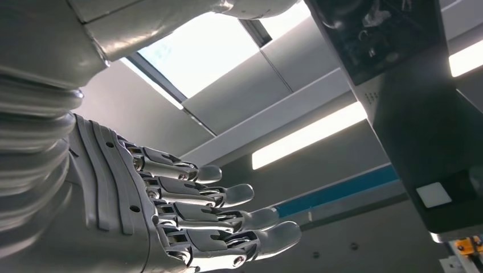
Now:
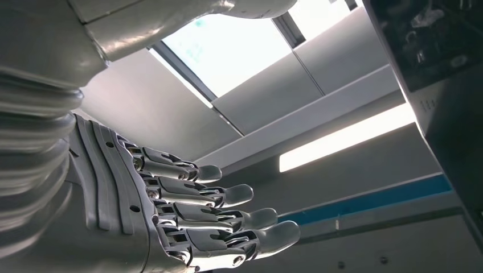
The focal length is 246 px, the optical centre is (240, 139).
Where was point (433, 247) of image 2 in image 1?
[395, 230]
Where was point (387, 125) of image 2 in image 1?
[350, 119]
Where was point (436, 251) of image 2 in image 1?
[398, 233]
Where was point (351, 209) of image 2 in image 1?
[321, 200]
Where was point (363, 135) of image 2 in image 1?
[329, 129]
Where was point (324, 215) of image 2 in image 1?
[296, 208]
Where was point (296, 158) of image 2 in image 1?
[266, 156]
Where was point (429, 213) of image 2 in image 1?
[391, 199]
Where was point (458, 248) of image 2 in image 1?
[416, 228]
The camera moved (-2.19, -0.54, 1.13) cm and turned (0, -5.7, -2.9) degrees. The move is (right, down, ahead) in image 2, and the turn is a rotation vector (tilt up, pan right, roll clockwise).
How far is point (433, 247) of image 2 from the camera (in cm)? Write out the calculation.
Match in image 1: (395, 230)
Lens distortion: small
Corrected for the turn = (395, 230) rotated by (0, 5.7, 2.9) degrees = (426, 245)
Disparity in x = 426 - 433 = -7 px, too small to triangulate
Depth by eye ≈ 119.9 cm
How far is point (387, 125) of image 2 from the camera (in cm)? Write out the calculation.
Match in image 1: (350, 119)
Lens distortion: small
Corrected for the turn = (350, 119) rotated by (0, 5.7, 2.9) degrees = (382, 124)
Disparity in x = 382 - 387 = -5 px, too small to triangulate
Depth by eye ≈ 122.8 cm
